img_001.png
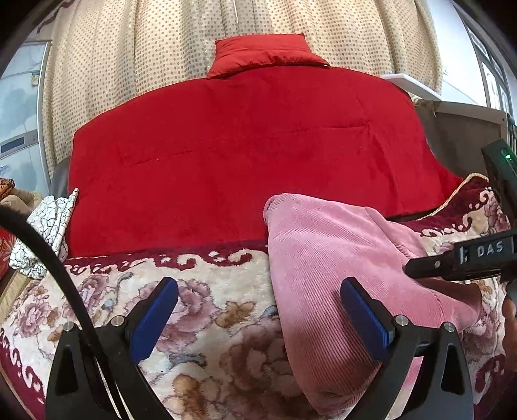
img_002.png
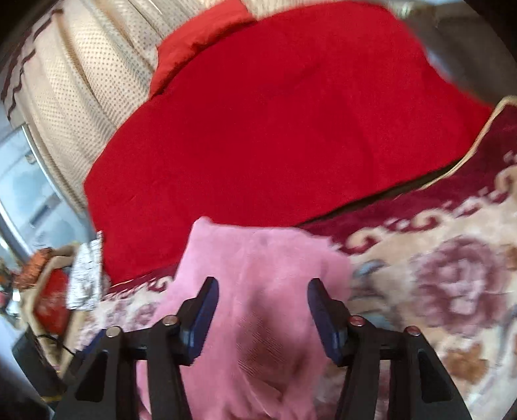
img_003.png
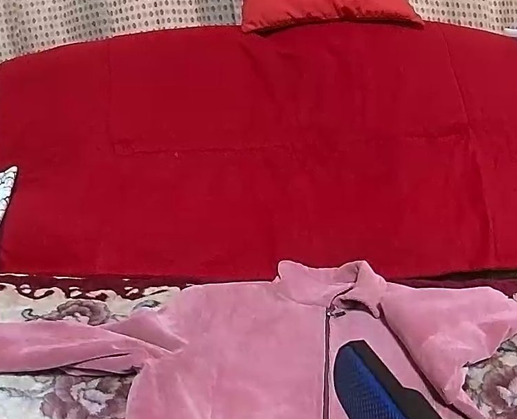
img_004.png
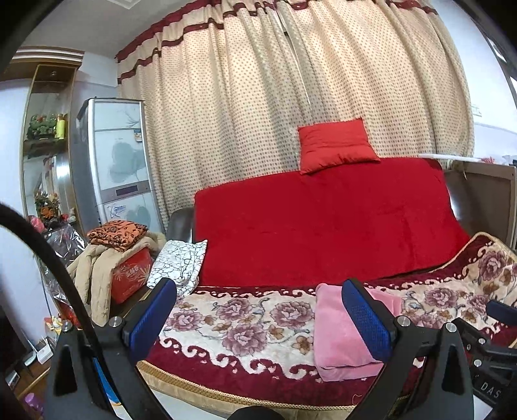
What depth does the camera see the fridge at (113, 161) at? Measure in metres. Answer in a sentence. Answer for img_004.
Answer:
The distance from the camera to the fridge at (113, 161) comes out to 1.016 m.
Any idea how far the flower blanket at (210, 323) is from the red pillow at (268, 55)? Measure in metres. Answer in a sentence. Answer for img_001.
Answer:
In the real scene, the flower blanket at (210, 323) and the red pillow at (268, 55) are separated by 0.718 m, point to point.
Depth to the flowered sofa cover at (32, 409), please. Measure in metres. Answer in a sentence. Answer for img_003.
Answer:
Relative to the camera, the flowered sofa cover at (32, 409) sits at a depth of 0.390 m.
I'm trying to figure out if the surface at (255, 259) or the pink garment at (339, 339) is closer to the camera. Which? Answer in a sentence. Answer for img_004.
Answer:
Of the surface at (255, 259) and the pink garment at (339, 339), the shallower in depth is the pink garment at (339, 339).
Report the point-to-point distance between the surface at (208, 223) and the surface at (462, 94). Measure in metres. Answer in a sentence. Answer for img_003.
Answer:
The distance from the surface at (208, 223) to the surface at (462, 94) is 0.595 m.
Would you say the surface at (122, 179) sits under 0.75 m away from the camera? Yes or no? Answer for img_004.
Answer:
No.
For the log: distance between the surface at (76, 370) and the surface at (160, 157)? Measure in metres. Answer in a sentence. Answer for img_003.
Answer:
The real-world distance between the surface at (76, 370) and the surface at (160, 157) is approximately 0.465 m.
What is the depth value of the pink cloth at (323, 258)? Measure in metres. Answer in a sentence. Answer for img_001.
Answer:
From where the picture was taken, the pink cloth at (323, 258) is about 0.178 m away.
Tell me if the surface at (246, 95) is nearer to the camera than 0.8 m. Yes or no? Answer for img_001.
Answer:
Yes.
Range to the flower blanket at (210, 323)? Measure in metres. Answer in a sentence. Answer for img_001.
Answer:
Looking through the camera, the flower blanket at (210, 323) is about 0.222 m away.
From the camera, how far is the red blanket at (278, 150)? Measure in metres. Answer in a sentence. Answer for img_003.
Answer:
Seen from the camera, the red blanket at (278, 150) lies at a depth of 0.800 m.
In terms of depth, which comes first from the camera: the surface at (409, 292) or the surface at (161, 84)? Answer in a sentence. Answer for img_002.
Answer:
The nearer to the camera, of the surface at (409, 292) and the surface at (161, 84), is the surface at (409, 292).
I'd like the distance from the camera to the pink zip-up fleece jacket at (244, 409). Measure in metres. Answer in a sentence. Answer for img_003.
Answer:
Measured from the camera, the pink zip-up fleece jacket at (244, 409) is 0.406 m away.
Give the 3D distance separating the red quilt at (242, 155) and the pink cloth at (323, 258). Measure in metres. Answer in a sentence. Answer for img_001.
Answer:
A straight line from the red quilt at (242, 155) to the pink cloth at (323, 258) would be 0.361 m long.
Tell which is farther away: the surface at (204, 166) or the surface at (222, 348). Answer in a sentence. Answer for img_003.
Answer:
Checking the surface at (204, 166) against the surface at (222, 348), the farther from the camera turns out to be the surface at (204, 166).
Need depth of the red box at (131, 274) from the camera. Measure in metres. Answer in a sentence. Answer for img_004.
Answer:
The estimated depth of the red box at (131, 274) from the camera is 0.759 m.
